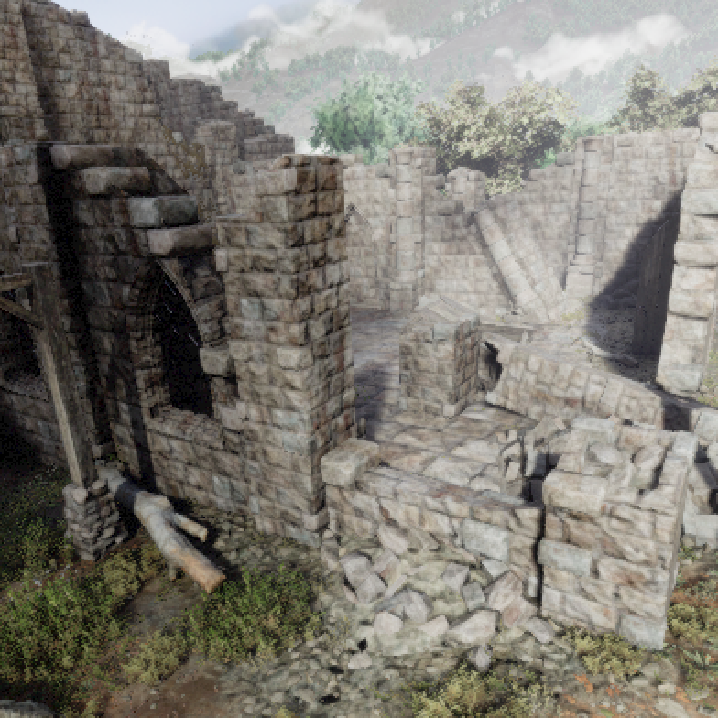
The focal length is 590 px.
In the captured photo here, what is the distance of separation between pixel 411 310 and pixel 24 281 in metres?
16.1

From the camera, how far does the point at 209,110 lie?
32.6 m

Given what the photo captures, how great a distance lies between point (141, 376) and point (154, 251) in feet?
8.46

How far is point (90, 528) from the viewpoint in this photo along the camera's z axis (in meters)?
9.27

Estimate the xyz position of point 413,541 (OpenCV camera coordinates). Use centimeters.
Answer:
(74, 256, 811)

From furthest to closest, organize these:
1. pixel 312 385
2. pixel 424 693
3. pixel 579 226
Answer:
pixel 579 226 > pixel 312 385 > pixel 424 693

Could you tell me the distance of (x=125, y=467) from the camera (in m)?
11.9

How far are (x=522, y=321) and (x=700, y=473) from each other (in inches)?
464

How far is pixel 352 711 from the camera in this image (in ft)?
19.8

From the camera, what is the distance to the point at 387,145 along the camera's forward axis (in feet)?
128

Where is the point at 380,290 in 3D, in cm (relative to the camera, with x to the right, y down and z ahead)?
(81, -276, 2420)

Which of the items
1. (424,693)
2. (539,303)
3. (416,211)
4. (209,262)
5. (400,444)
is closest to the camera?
(424,693)

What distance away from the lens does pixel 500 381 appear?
12918 millimetres

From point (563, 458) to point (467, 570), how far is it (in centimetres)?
192

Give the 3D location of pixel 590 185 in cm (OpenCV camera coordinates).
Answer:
(894, -667, 2351)

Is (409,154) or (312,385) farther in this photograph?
(409,154)

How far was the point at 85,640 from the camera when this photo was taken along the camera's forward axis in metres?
7.27

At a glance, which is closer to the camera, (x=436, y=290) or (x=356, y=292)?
(x=436, y=290)

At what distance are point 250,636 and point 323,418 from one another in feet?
10.4

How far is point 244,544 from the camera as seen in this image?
367 inches

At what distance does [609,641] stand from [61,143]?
11366 millimetres

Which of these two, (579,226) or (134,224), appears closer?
(134,224)

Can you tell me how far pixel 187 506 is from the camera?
1083cm
